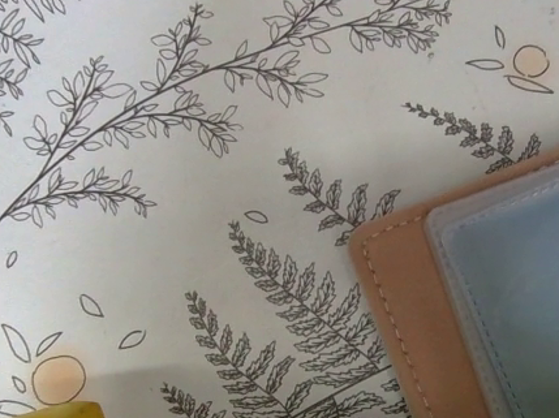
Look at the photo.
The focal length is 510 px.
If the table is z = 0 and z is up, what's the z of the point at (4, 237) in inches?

Its height is 0.0 in.

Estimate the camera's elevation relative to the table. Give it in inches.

It's 4.3 in up.

